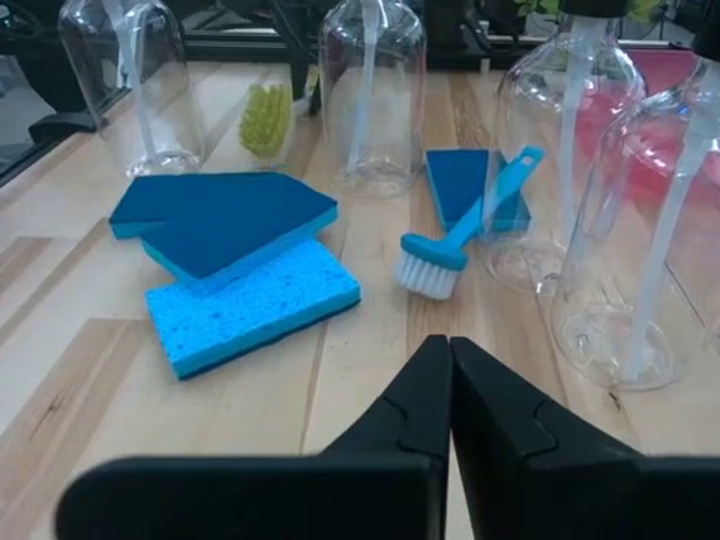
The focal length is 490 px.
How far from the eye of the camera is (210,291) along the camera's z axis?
0.909 feet

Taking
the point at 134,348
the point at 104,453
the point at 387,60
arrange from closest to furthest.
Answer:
1. the point at 104,453
2. the point at 134,348
3. the point at 387,60

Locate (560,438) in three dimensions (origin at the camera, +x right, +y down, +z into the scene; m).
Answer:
(0.025, 0.021, 0.060)

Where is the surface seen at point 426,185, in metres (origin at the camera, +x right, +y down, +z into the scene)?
(0.057, -0.072, 0.408)

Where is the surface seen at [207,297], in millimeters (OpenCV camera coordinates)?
(-83, 15, 275)

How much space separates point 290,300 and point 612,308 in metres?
0.167

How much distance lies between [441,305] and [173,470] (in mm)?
267

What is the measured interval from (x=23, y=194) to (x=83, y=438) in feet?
0.906

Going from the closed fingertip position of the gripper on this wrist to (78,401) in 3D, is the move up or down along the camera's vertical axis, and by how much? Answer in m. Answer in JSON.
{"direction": "down", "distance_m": 0.042}

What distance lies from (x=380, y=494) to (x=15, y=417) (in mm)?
254

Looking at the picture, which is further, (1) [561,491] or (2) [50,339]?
(2) [50,339]

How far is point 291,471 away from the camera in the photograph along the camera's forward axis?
1.39 inches

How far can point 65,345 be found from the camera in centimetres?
26.9

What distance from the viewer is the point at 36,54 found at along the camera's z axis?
0.715 m

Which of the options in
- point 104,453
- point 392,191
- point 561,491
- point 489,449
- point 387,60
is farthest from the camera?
point 392,191

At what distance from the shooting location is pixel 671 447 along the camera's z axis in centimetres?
20.8

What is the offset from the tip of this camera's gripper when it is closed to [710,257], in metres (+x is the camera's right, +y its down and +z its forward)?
(0.123, -0.024, 0.079)

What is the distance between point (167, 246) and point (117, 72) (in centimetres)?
15.4

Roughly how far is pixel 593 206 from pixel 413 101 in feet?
0.619

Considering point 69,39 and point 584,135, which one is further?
point 69,39

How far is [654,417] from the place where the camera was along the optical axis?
0.727 ft

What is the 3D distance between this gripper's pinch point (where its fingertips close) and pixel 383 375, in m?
0.145

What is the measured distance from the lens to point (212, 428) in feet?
0.732

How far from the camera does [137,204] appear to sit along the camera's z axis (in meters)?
0.364

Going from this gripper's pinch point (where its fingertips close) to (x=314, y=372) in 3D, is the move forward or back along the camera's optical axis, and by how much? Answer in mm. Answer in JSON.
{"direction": "forward", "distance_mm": 143}

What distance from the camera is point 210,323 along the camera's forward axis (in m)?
0.259
